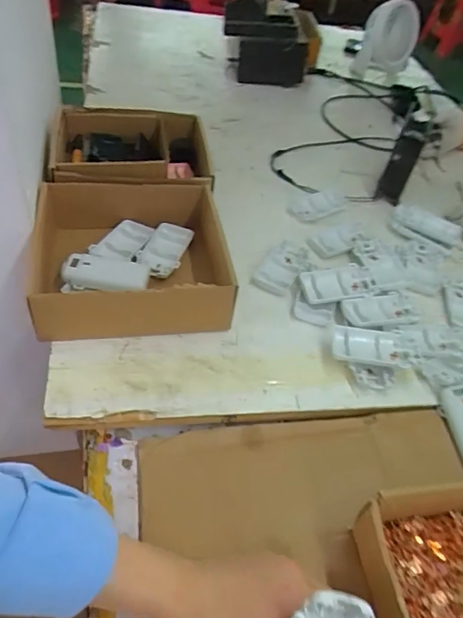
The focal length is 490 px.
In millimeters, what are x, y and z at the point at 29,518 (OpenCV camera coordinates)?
(-123, 127, 296)

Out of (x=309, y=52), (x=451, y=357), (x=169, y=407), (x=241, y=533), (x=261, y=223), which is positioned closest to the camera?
(x=241, y=533)

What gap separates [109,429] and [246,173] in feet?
1.54

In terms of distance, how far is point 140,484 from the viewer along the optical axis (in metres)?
0.44

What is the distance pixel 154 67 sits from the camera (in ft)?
3.44

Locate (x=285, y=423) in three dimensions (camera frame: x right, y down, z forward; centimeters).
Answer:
(5.4, 11.4, 48.7)

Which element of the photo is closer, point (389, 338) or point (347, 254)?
point (389, 338)

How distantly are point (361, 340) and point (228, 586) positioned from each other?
0.29 m

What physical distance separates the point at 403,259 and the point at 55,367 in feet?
1.49

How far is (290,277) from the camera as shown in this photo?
607 millimetres

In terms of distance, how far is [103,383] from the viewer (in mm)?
473

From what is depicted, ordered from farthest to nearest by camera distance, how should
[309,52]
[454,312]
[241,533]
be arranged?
[309,52]
[454,312]
[241,533]

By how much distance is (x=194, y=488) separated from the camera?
0.44 meters

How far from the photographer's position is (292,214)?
70.5cm

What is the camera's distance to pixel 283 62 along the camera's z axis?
1.03 metres

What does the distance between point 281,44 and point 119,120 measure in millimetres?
443

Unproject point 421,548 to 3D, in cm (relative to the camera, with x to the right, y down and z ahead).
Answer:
(15.4, 19.4, 39.4)

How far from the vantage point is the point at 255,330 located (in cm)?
55.5

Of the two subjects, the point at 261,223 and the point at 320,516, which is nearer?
the point at 320,516

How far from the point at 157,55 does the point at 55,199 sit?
65.0cm

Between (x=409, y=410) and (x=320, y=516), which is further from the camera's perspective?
(x=409, y=410)

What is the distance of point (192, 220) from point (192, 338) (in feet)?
0.59

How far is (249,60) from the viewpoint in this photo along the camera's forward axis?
102.3cm
